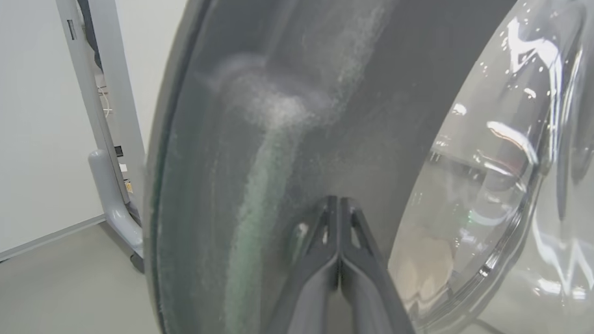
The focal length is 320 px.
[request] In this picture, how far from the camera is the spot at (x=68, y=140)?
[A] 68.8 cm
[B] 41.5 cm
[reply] [A] 68.8 cm
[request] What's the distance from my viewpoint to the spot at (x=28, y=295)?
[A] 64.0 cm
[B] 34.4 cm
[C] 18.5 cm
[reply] [A] 64.0 cm
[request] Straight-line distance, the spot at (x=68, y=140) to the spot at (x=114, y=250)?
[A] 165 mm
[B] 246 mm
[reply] [B] 246 mm
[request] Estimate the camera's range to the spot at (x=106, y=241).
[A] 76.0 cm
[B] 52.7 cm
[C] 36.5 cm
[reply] [A] 76.0 cm
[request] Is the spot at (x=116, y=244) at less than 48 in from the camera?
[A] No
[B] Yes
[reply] [B] Yes
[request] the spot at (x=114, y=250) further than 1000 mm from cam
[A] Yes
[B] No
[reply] [B] No
